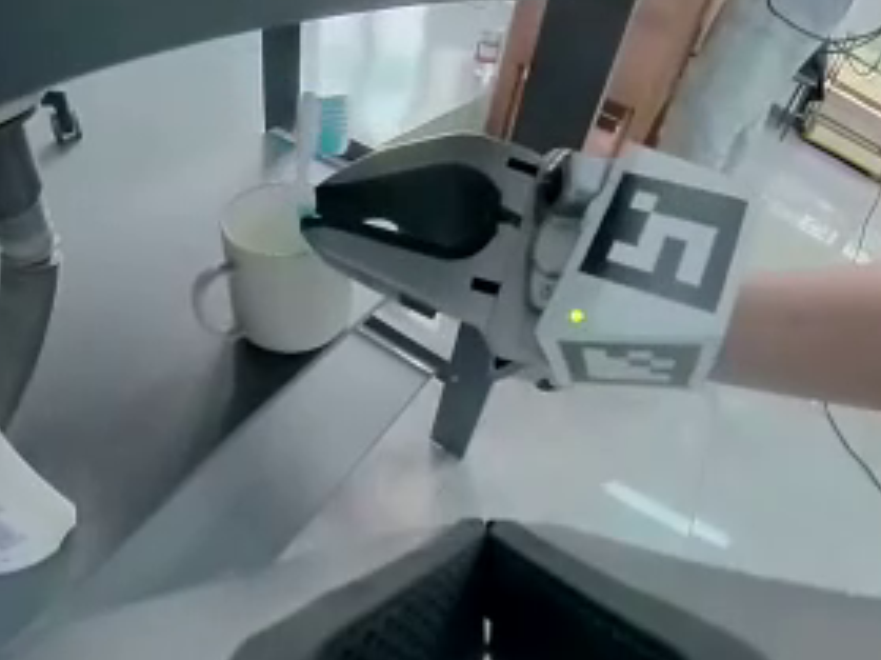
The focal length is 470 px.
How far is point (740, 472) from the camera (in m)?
0.87
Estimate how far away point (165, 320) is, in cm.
32.2
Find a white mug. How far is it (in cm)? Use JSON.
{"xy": [288, 298], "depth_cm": 28.7}
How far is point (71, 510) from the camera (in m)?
0.20
